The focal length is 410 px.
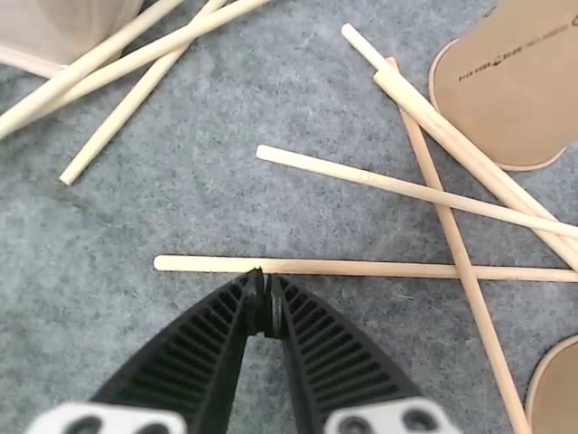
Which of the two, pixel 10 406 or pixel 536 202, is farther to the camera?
pixel 536 202

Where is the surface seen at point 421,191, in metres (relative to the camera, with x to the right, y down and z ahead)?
(0.053, -0.011, 0.175)

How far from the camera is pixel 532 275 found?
0.176m

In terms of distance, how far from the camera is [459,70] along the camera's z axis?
0.575ft

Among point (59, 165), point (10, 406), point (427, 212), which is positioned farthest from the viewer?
point (427, 212)

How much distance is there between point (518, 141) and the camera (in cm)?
17.6

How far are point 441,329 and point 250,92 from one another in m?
0.128

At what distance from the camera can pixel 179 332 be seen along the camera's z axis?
3.91 inches

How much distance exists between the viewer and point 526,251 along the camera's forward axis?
0.594 ft

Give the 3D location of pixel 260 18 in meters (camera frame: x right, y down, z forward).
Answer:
(-0.017, -0.093, 0.191)

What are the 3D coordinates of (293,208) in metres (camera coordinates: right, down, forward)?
(-0.002, -0.004, 0.169)

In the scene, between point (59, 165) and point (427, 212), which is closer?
point (59, 165)

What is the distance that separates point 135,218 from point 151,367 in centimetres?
8.2

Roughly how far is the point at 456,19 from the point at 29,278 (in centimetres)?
22.5

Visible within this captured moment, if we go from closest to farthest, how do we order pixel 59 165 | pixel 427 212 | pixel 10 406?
pixel 10 406 → pixel 59 165 → pixel 427 212

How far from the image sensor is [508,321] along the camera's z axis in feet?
0.561

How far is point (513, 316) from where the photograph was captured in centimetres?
17.2

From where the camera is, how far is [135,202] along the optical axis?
0.158m

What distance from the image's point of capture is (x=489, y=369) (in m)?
0.163

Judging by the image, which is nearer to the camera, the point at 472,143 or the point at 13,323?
the point at 13,323

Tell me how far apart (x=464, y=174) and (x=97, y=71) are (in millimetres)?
162

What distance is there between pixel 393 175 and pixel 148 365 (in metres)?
0.128

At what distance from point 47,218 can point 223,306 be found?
0.084 meters
